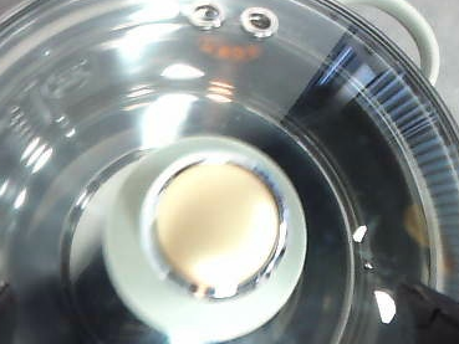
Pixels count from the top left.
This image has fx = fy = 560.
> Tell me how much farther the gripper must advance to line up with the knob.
0.043 meters
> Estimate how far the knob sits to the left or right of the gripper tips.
0.002 meters right
